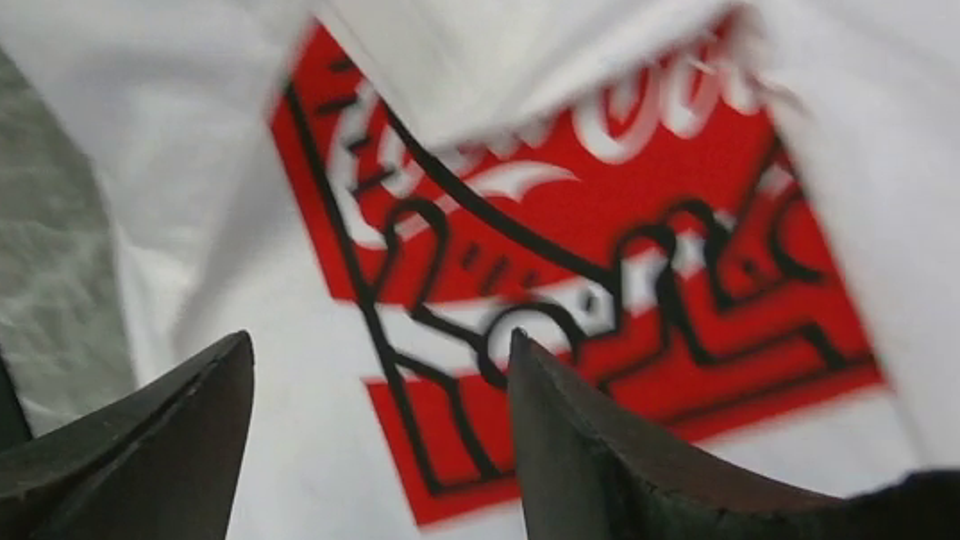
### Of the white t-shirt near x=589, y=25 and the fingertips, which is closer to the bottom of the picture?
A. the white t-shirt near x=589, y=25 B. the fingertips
B

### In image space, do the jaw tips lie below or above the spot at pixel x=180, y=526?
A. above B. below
A

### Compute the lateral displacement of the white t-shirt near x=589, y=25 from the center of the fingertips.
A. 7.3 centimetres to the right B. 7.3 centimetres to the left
A

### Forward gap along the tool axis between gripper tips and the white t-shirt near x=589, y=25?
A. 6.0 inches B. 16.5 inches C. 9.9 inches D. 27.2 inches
A

